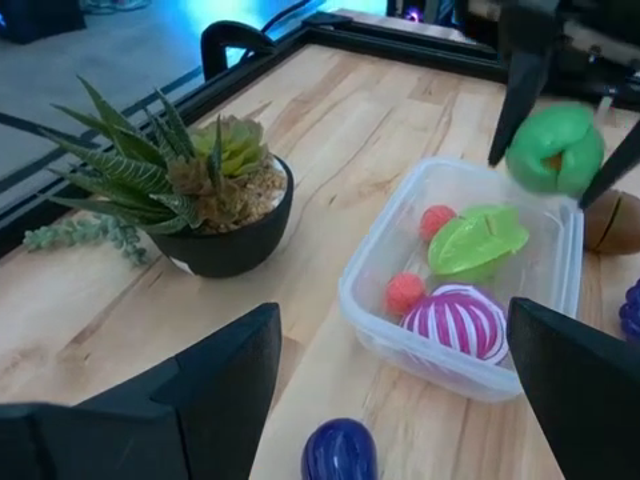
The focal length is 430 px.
Q: If I want a cropped picture showing the striped purple-white fruit near (x=456, y=318) without the glossy purple toy eggplant near (x=340, y=455), should I cut from the right or left side?
A: left
Q: Should the camera swing left or right to bring the striped purple-white fruit near (x=456, y=318) toward the centre of the view?
A: right
Q: Would tapping the plant pot near (x=219, y=255) from the left move it closer to the middle of the image?
A: yes
